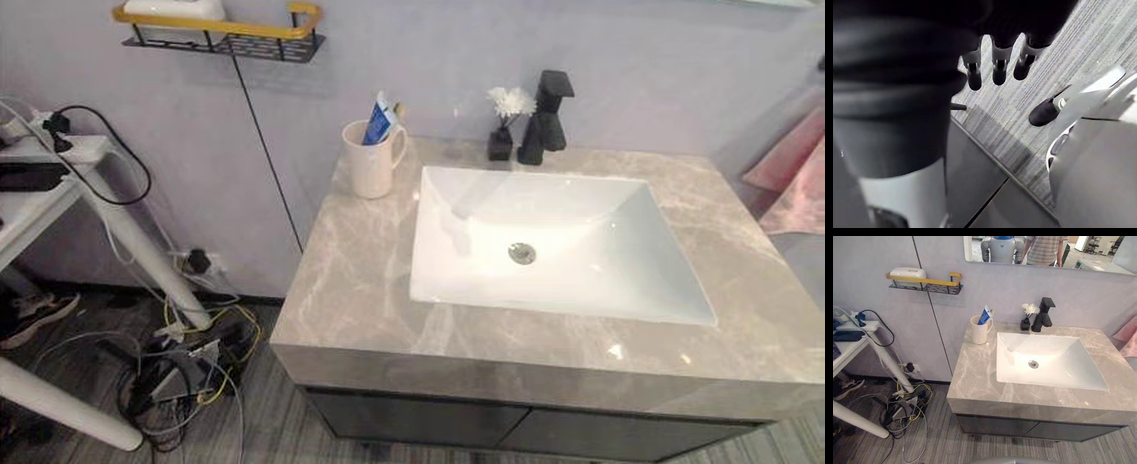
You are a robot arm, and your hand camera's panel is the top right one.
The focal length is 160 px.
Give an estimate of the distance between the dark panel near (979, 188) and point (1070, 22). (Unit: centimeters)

Approximately 57.5 cm.

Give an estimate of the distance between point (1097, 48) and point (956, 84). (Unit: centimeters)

Approximately 61.1 cm.

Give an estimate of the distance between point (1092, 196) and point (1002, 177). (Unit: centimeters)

Approximately 32.0 cm.

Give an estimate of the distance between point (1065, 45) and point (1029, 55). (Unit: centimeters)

Approximately 50.1 cm.

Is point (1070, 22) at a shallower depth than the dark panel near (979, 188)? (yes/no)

no

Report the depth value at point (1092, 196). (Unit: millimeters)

Estimated at 84 mm.

